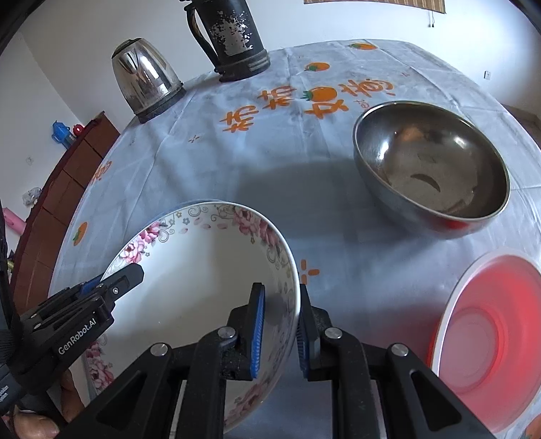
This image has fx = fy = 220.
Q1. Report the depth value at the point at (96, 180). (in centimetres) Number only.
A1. 41.2

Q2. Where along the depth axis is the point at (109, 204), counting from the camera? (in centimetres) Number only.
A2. 31.3

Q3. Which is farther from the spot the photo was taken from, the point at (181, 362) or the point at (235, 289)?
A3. point at (235, 289)

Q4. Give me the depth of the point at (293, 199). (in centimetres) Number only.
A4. 19.8

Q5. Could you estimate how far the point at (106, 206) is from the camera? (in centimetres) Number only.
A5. 31.5

